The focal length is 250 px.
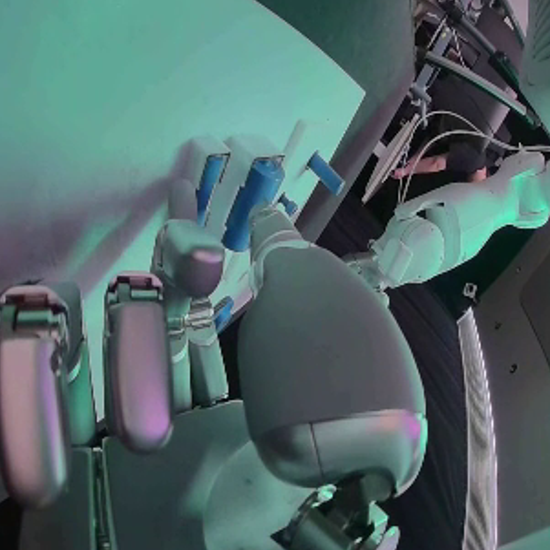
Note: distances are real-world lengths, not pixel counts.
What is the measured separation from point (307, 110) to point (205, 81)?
0.12m

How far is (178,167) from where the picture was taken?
123mm

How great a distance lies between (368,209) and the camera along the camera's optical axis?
7.558ft

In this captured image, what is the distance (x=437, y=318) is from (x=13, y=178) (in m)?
2.67

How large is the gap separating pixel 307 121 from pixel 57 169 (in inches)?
8.00

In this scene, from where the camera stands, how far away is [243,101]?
0.13 metres

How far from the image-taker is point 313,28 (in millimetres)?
138

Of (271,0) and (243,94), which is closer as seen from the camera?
(271,0)

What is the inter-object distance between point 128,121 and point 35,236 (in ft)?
0.19

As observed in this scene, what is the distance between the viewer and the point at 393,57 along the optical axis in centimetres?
31.2

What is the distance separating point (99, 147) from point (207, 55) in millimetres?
59

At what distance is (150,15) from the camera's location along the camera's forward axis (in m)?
0.06

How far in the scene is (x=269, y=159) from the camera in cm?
15.8

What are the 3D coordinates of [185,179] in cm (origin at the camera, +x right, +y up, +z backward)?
(-4.9, 4.3, -12.7)

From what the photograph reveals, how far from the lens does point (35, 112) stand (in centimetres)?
4.7

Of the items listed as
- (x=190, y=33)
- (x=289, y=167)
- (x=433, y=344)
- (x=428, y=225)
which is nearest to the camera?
(x=190, y=33)

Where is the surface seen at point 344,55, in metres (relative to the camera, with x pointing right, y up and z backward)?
(0.072, 0.162, -0.194)

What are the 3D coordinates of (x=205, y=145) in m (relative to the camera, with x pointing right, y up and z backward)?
(-0.036, 0.056, -0.121)

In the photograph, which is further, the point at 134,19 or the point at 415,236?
the point at 415,236

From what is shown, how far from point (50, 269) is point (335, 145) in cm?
33.7

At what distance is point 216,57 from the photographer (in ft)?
0.32

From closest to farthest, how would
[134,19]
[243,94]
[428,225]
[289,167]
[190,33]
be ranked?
[134,19]
[190,33]
[243,94]
[289,167]
[428,225]

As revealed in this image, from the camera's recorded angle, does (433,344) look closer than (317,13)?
No
